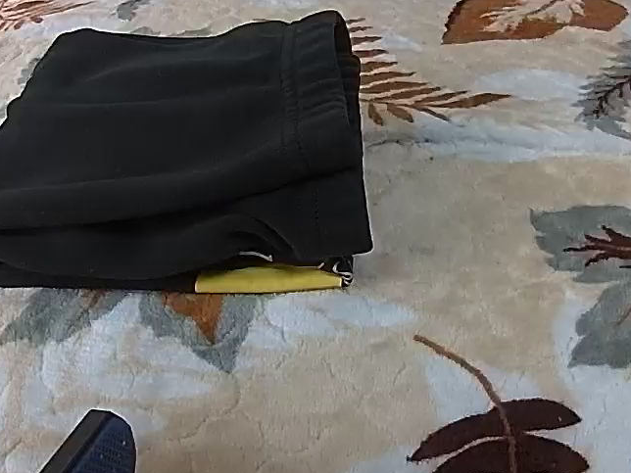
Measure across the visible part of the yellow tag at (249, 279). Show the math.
Physical size ≈ 6.1 cm
Edges: (195, 281), (345, 278)
Apparent size = sqrt((345 - 195)^2 + (281 - 278)^2) = 150 px
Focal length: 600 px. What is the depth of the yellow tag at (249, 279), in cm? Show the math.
Distance from the camera = focal length * physical size / apparent size = 600 * 6.1 / 150 = 24.4 cm
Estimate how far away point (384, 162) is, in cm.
29.9
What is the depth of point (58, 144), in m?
0.240
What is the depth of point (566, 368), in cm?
20.9
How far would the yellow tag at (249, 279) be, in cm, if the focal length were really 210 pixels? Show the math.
Distance from the camera = focal length * physical size / apparent size = 210 * 6.1 / 150 = 8.5 cm
